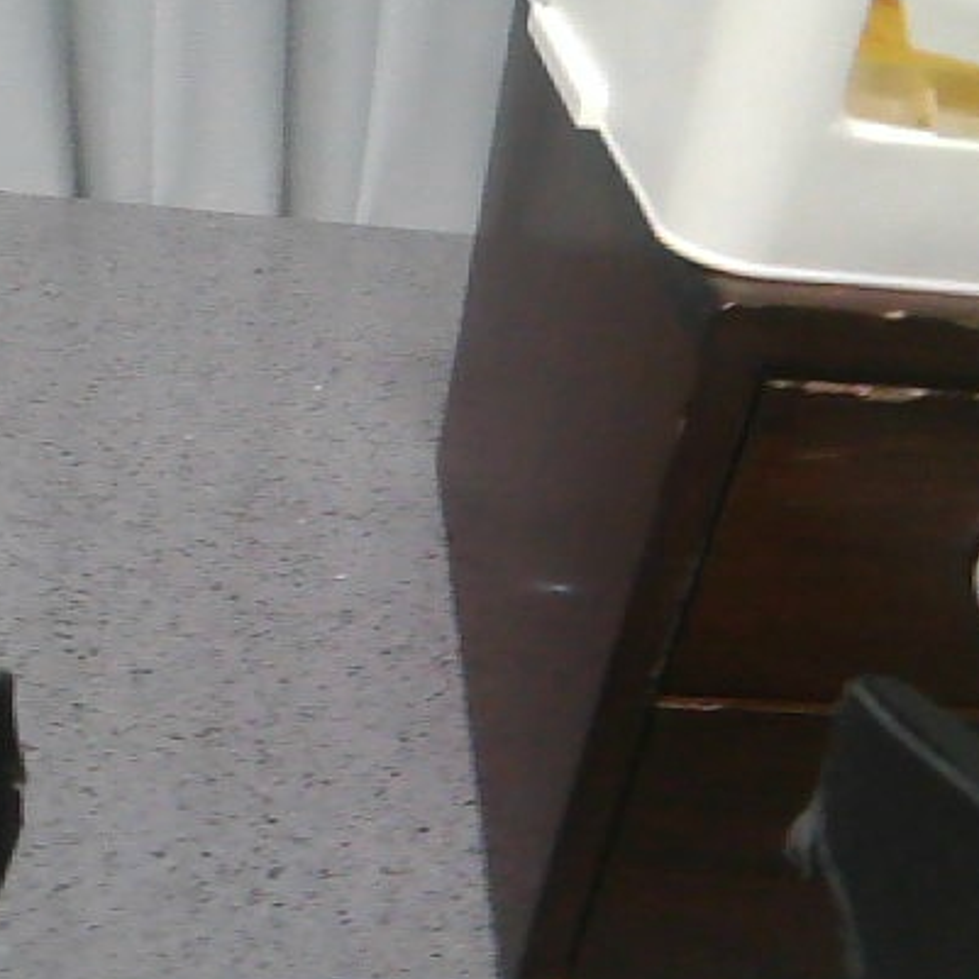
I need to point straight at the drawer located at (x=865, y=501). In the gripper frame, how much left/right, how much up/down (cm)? Right: 8.6 centimeters / down: 2.7 centimeters
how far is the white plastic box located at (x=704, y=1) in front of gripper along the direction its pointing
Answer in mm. 130 millimeters
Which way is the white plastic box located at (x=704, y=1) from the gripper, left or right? Right
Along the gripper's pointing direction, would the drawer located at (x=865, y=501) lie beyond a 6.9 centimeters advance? Yes
